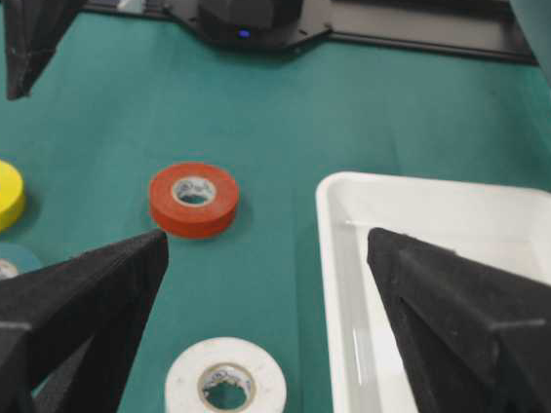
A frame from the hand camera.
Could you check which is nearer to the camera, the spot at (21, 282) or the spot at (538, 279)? spot at (21, 282)
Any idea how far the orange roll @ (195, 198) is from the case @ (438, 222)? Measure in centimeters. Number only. 20.9
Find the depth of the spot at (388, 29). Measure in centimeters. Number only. 79.6
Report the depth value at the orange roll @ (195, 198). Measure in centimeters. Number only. 53.6
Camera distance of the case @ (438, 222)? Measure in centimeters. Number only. 54.5
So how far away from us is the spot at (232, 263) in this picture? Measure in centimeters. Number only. 49.4
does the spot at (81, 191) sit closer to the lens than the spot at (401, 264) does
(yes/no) No
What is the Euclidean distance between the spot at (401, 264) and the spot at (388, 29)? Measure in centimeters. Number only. 71.6
